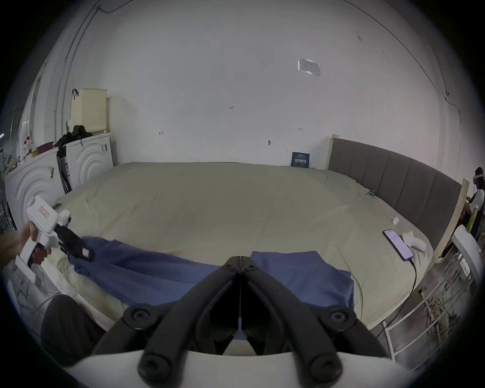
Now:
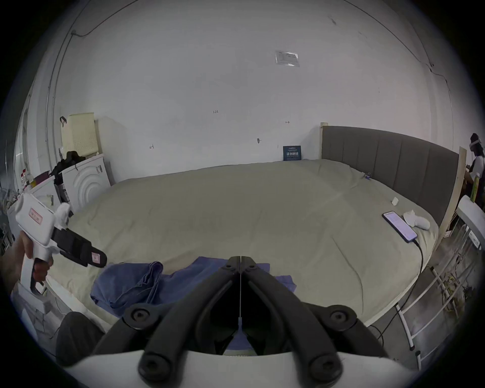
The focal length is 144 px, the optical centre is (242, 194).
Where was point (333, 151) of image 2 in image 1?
[340, 164]
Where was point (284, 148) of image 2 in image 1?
[293, 154]
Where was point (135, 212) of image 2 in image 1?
[138, 196]
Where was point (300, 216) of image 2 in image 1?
[307, 223]
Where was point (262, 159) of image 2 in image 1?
[270, 161]
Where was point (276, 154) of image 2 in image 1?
[284, 158]
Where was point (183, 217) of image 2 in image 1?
[189, 208]
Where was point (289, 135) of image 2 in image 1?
[300, 142]
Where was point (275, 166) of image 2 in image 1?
[283, 170]
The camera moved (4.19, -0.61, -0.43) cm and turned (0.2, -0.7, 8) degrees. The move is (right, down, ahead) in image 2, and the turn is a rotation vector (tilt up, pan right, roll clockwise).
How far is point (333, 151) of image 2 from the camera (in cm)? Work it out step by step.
Same point in image 1: (340, 164)
Lens distortion: too large to triangulate
Estimated depth ≈ 96.3 cm
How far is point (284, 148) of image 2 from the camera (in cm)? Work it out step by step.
Same point in image 1: (293, 154)
Lens distortion: small
Without the rotation = (293, 154) rotated by (-0.2, 0.7, -8) degrees = (289, 148)
Disparity in x = 289 − 284 = 5 px, too small to triangulate
Estimated depth ≈ 121.6 cm
